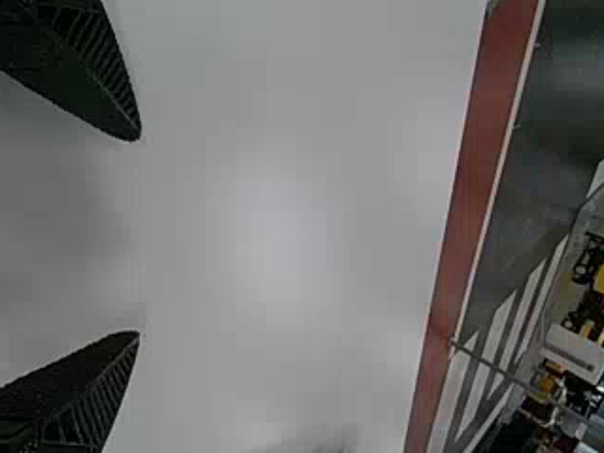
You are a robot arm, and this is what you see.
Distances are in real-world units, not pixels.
Estimate the distance that separates pixel (369, 385) and pixel (565, 329). Roughly is fine. About 25 ft.
Tell me the distance between the camera and pixel (306, 348). Roughly is fine. Its depth is about 1 ft.
how far away is pixel (520, 333) from the camera in this shot
Roughly is fine. About 18 ft.
Distance of pixel (565, 329) from the lens? Roughly is fine. The depth is 22 ft.
Pixel (540, 131) vs pixel (369, 385): how much deeper into the scene is the first? Roughly is fine. Just about 9 ft.
